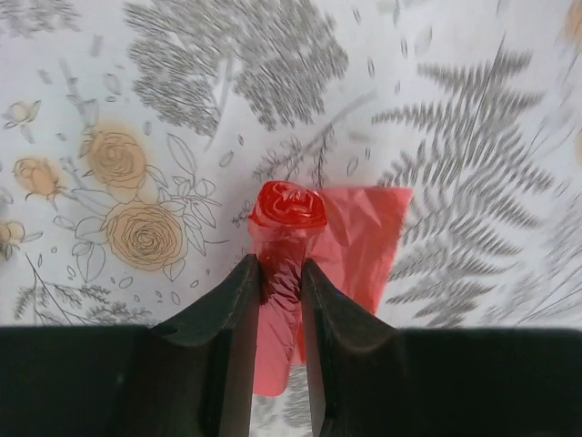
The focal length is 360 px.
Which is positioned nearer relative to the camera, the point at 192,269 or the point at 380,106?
the point at 380,106

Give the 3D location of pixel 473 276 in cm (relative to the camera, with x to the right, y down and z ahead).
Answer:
(10.7, 3.1, 20.0)

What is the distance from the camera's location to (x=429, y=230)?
7.35 inches

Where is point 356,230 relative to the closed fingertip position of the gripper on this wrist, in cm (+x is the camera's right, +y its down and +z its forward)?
(3.7, -1.4, 2.5)

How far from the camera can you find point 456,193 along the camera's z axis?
0.18 metres

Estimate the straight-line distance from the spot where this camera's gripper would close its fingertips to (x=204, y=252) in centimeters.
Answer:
5.5

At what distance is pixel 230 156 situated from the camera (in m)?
0.17

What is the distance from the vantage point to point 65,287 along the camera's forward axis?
19.3 centimetres

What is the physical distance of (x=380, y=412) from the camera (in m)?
0.03

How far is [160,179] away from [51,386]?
148 millimetres

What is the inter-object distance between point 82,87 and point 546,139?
213 mm

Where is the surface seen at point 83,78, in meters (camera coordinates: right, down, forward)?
(-0.085, -0.060, 0.149)

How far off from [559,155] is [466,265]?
7.0cm

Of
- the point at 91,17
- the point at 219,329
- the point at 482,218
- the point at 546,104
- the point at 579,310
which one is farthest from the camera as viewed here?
the point at 579,310

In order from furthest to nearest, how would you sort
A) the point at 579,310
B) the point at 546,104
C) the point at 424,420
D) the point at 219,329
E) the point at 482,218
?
the point at 579,310
the point at 482,218
the point at 546,104
the point at 219,329
the point at 424,420

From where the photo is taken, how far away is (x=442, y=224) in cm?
18.5

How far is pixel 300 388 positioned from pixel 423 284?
104 mm

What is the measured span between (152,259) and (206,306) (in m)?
0.11

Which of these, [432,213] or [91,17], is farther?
[432,213]

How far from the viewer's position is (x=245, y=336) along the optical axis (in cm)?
6.9

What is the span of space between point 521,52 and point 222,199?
14.8 cm

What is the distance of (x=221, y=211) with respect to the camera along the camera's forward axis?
177mm

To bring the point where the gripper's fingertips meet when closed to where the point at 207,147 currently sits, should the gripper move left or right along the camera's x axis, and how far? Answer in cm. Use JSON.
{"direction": "left", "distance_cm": 3.3}

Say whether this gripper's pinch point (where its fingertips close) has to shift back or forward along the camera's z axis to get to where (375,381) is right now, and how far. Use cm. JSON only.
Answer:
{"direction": "back", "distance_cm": 11.5}

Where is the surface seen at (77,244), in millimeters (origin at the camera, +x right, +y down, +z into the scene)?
(-106, 12, 182)

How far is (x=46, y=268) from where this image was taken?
187mm

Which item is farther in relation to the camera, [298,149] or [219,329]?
[298,149]
